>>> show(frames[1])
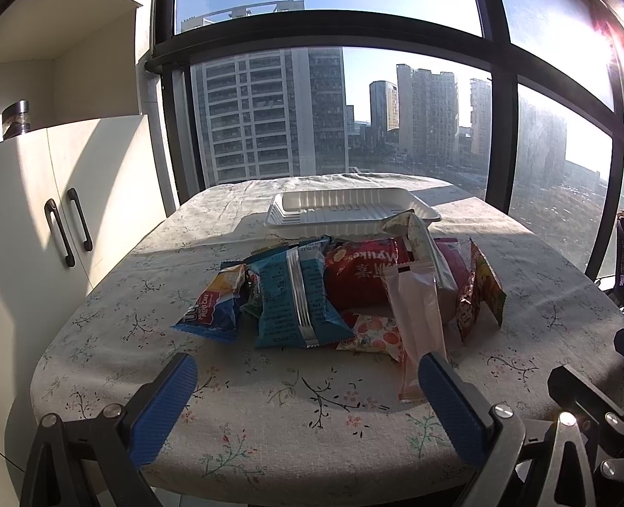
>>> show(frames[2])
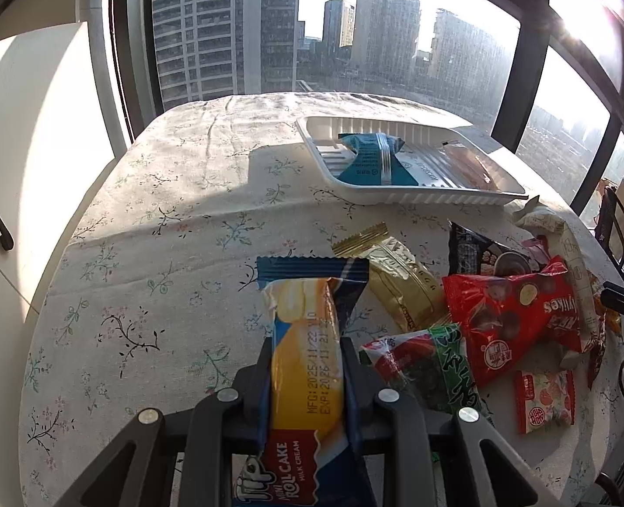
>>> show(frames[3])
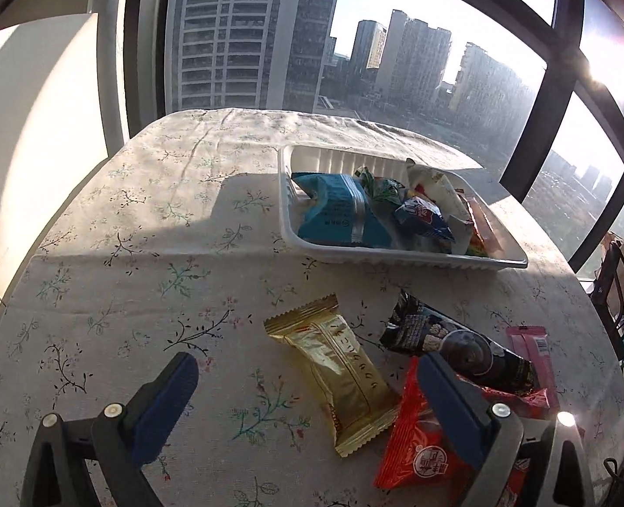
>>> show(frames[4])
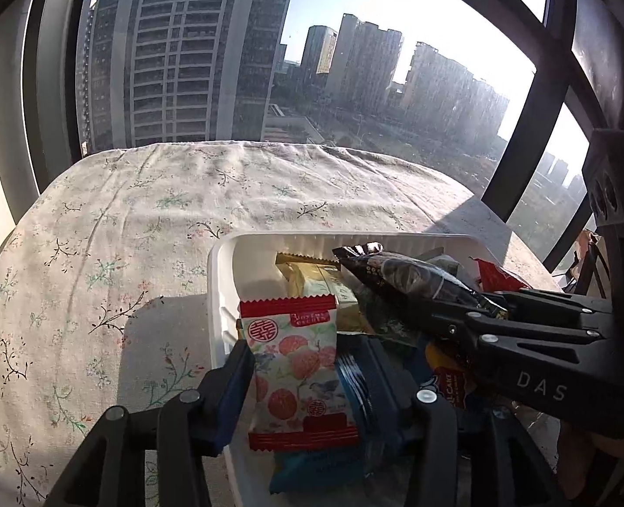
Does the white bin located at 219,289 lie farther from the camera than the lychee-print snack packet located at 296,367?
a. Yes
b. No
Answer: a.
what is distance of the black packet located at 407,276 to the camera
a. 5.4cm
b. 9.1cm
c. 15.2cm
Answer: c.
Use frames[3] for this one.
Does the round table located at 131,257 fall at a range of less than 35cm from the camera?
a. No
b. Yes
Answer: b.
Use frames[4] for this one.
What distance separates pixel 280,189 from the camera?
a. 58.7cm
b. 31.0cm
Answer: b.
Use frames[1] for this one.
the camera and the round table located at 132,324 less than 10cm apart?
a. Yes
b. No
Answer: b.
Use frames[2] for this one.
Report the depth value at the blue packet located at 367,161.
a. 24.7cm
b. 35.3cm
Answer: a.
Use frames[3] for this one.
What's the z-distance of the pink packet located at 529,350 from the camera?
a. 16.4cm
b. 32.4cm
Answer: a.
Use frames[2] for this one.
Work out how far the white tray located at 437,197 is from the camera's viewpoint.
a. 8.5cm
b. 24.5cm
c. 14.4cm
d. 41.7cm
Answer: b.
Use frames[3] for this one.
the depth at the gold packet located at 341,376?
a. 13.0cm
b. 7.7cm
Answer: a.
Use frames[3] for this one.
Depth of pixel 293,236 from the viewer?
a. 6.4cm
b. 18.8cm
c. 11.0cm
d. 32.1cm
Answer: b.
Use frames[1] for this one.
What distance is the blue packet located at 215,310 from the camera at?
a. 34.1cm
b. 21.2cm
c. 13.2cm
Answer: b.
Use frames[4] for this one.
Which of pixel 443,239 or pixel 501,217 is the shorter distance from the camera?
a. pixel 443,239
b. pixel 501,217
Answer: a.
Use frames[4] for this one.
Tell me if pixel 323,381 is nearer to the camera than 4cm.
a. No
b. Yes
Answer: a.
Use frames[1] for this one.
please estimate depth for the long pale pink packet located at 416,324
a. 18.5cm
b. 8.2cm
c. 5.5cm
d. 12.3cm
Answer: a.
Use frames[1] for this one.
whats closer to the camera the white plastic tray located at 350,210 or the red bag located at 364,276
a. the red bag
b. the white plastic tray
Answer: a.
